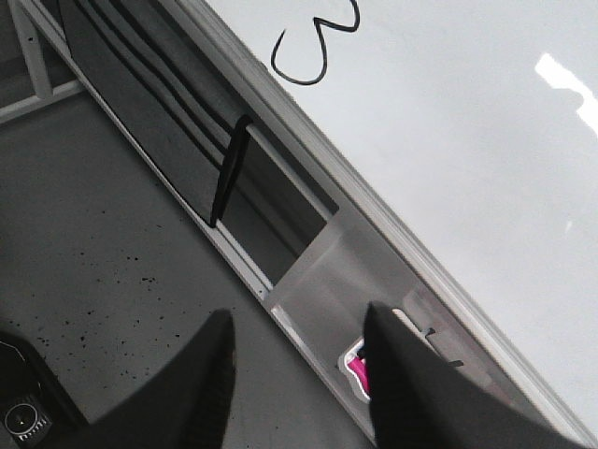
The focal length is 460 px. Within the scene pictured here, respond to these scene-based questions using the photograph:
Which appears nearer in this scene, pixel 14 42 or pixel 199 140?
pixel 199 140

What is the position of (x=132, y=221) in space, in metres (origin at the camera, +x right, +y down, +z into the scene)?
(-0.421, 0.016, 1.135)

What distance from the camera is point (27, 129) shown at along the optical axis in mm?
1156

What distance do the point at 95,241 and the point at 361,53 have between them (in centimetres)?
94.0

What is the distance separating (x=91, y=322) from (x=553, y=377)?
94.1 centimetres

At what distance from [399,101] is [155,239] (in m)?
0.921

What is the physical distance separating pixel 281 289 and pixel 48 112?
2.959 ft

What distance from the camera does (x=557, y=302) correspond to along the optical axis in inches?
12.23

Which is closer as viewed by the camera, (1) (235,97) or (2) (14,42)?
(1) (235,97)

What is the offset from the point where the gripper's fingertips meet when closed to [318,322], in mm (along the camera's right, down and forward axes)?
(20, 116, 511)

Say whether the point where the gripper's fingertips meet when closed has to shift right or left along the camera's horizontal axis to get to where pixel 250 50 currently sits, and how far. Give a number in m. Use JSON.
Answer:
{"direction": "left", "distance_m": 0.043}

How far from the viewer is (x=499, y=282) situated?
1.069ft

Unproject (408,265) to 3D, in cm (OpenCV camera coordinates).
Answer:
(8.2, 3.9, 35.5)

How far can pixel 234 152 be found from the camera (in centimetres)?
53.1

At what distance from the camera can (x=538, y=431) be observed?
0.064m

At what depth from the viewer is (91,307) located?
102.0 centimetres

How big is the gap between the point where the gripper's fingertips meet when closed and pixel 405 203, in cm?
24.4

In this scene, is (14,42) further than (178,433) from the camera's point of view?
Yes

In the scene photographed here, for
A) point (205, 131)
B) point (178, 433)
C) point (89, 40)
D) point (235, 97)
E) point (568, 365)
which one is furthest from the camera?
point (89, 40)

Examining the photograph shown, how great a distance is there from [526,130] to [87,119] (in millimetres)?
1173

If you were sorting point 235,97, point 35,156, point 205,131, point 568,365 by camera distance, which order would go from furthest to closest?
point 35,156 > point 205,131 > point 235,97 > point 568,365

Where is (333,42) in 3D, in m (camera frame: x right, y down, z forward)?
(0.023, -0.129, 0.344)

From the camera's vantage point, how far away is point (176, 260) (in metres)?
1.123

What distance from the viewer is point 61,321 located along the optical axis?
0.991 m

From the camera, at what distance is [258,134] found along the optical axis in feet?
1.598

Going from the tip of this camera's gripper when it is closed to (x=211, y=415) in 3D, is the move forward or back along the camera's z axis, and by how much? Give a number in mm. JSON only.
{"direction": "back", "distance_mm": 31}

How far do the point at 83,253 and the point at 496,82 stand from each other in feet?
3.326
